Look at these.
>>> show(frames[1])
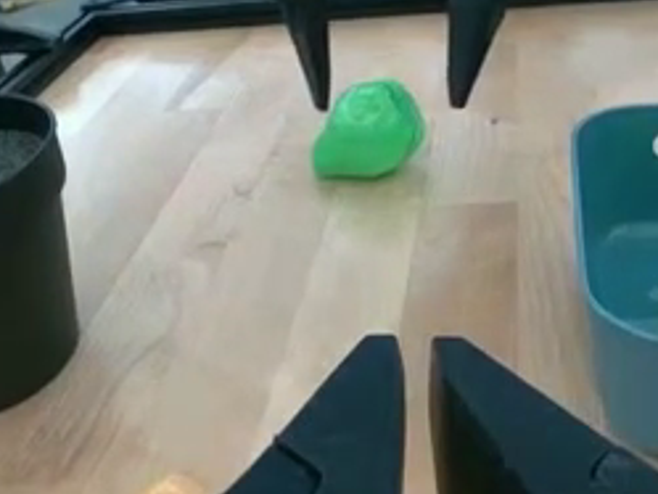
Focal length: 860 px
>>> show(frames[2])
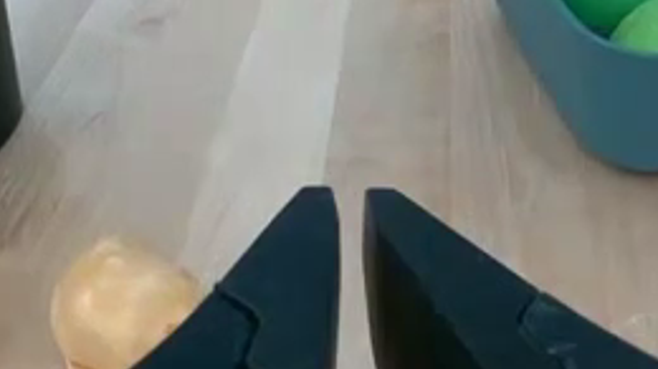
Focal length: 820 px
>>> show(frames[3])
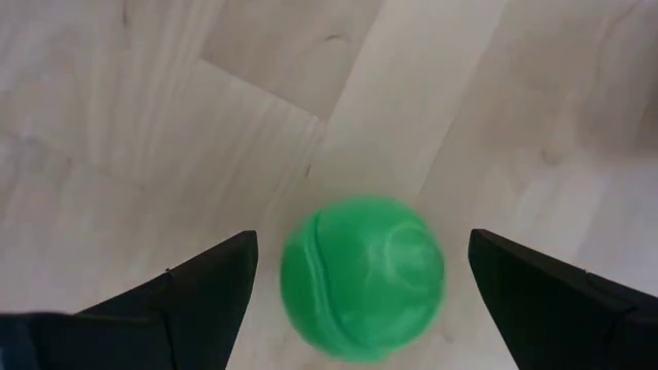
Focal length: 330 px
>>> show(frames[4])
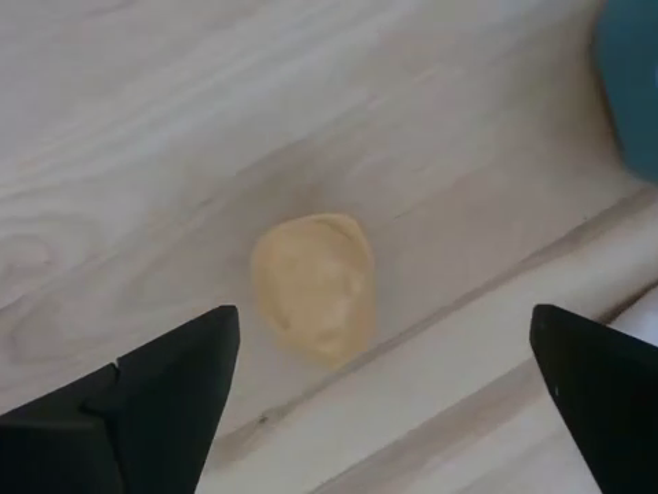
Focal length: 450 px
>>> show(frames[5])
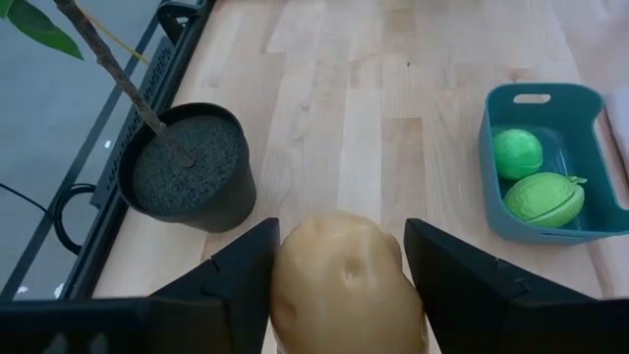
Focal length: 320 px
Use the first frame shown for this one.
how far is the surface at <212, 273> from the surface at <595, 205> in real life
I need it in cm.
17.6 centimetres
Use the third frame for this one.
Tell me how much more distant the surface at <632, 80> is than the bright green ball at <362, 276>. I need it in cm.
7.5 centimetres
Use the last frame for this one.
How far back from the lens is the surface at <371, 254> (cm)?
8.2 centimetres
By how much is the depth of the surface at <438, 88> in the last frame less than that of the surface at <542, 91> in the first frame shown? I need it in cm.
11.6 centimetres
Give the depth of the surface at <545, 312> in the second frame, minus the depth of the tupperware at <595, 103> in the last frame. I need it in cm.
-21.9 centimetres
